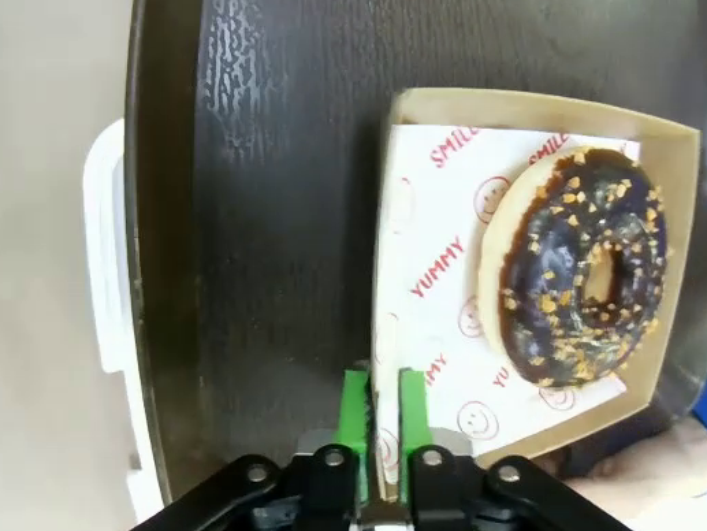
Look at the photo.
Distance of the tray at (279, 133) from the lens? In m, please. 0.146 meters.
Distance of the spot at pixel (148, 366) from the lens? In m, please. 0.132 meters.
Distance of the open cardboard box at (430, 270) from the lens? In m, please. 0.148 meters.
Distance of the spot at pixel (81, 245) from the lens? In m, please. 0.319 meters.
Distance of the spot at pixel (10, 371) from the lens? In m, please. 0.324 meters.
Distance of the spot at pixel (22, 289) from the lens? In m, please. 0.312 meters.
